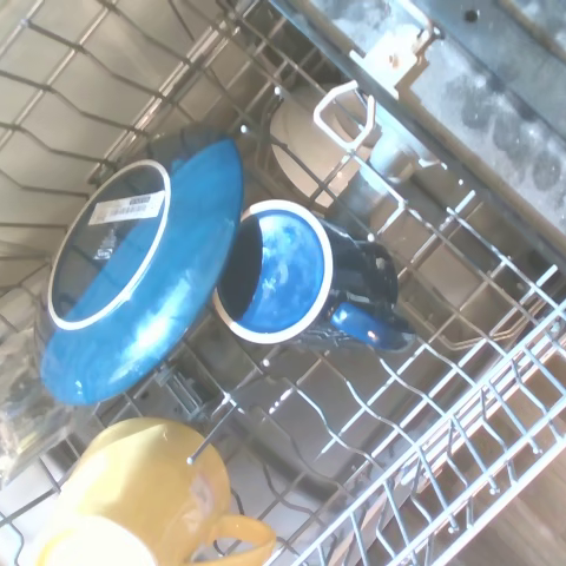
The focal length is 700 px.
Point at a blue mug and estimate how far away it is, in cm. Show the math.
Location: (301, 283)
Opposite edges: (312, 345), (320, 218)
Size in the image = sqrt((320 - 312)**2 + (345 - 218)**2) = 127 px
Real size ~ 7.8 cm
Distance = focal length * real size / size in the image = 700 * 7.8 / 127 = 43.0 cm
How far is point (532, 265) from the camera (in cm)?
49.7
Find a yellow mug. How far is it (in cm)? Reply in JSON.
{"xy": [136, 506], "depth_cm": 41.6}
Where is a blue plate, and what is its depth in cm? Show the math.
Location: (140, 260)
Opposite edges: (71, 404), (201, 133)
Size in the image = sqrt((201 - 71)**2 + (404 - 133)**2) = 301 px
Real size ~ 19.2 cm
Distance = focal length * real size / size in the image = 700 * 19.2 / 301 = 44.7 cm
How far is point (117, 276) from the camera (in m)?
0.440
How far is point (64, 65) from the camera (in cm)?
43.9
